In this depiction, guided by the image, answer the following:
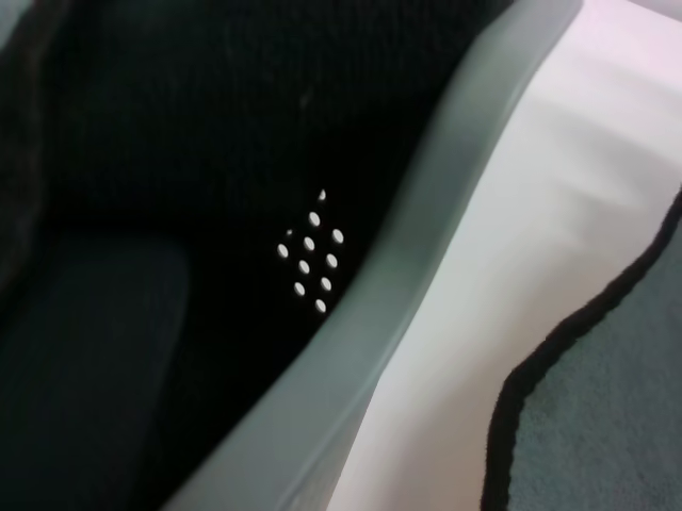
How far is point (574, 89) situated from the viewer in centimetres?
56.1

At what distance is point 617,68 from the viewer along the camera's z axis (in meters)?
0.59

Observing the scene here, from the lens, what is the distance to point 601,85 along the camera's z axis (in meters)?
0.56

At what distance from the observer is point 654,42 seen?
0.66 metres

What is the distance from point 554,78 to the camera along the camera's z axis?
1.858ft
